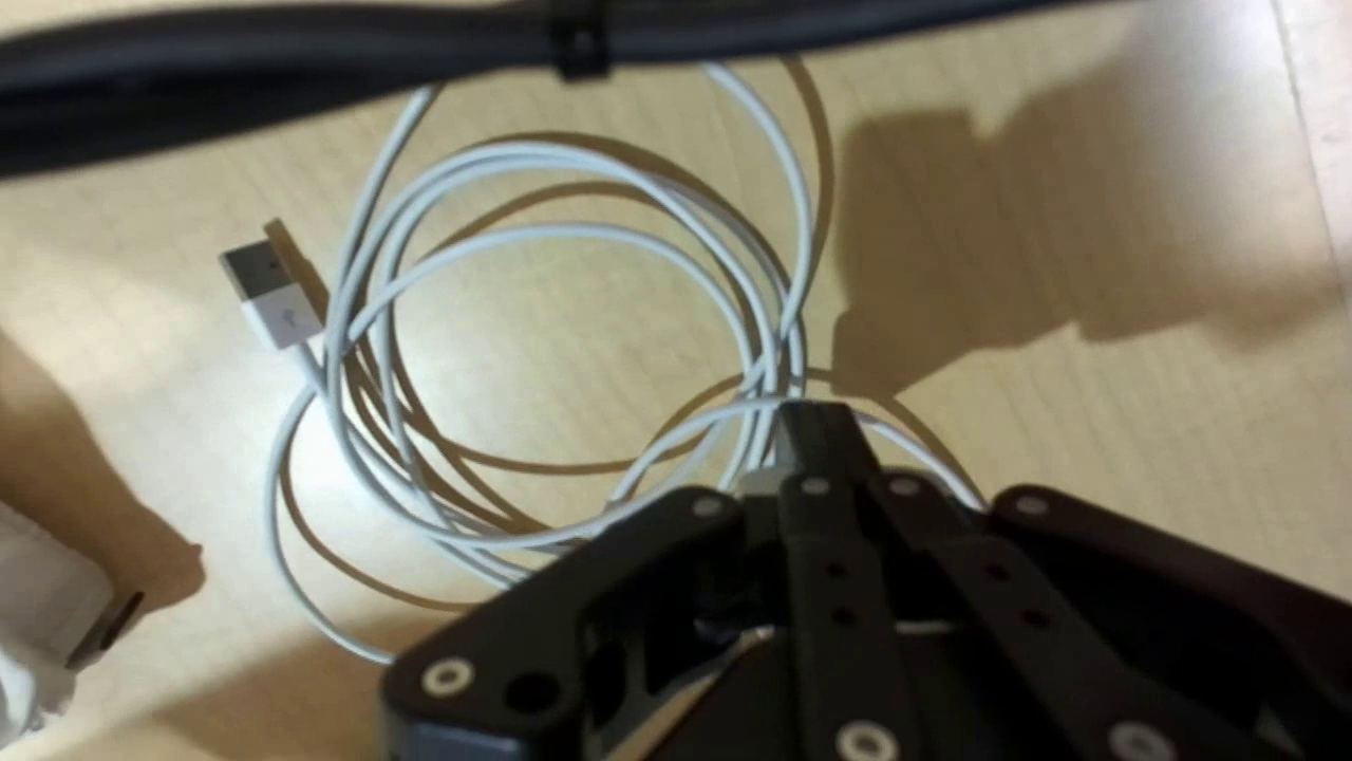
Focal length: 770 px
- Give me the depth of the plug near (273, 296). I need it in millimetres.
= 186
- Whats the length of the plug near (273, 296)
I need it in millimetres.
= 26
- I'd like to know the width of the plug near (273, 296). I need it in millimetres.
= 13
